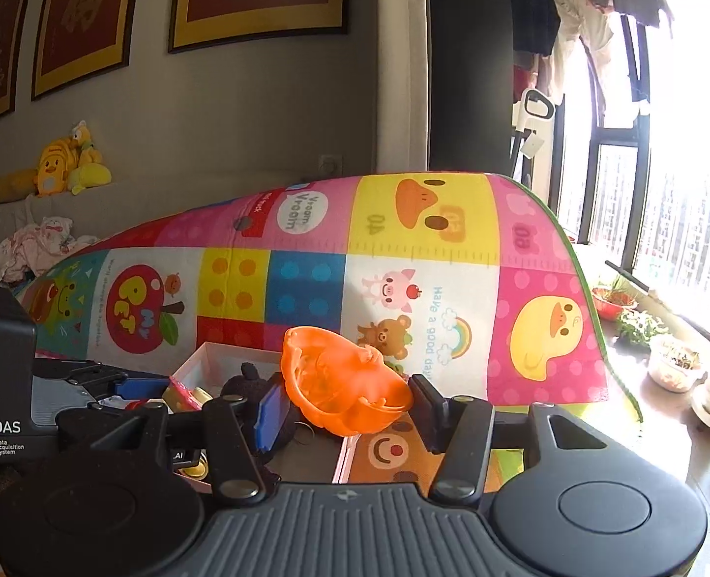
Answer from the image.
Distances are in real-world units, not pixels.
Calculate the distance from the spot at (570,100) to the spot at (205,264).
It comes to 126.5 inches.

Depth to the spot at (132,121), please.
Somewhere near 46.2 inches.

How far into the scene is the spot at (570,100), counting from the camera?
I'd estimate 95.0 inches.

